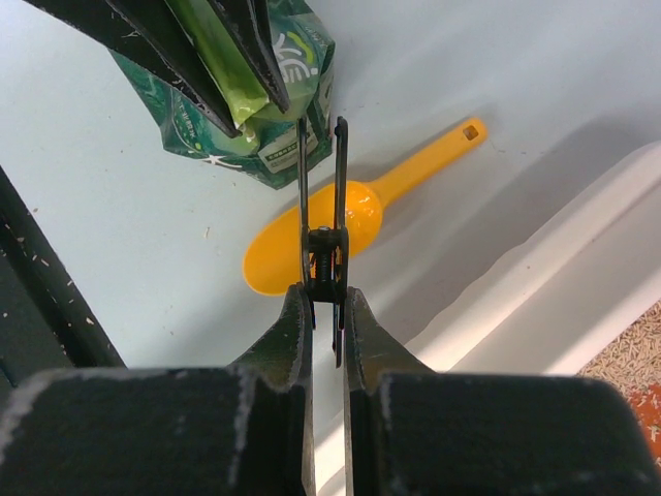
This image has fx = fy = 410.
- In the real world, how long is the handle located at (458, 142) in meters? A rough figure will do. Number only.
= 0.11
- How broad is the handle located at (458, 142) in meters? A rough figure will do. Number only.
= 0.02
